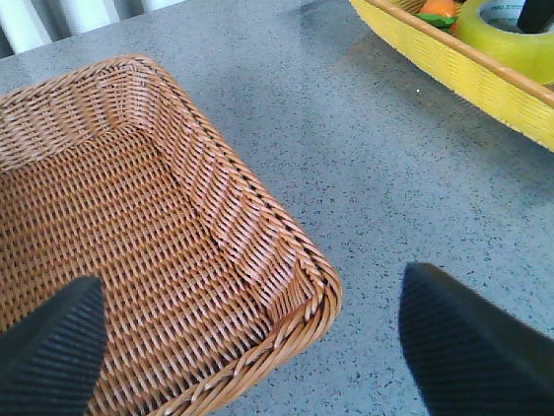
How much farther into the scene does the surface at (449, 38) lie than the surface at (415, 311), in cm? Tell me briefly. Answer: I'd say 31.9 cm.
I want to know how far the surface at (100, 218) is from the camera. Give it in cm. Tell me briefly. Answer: Somewhere near 39.0 cm.
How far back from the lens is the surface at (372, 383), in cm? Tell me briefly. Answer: 30.7 cm.
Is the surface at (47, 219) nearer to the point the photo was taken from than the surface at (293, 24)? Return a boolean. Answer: True
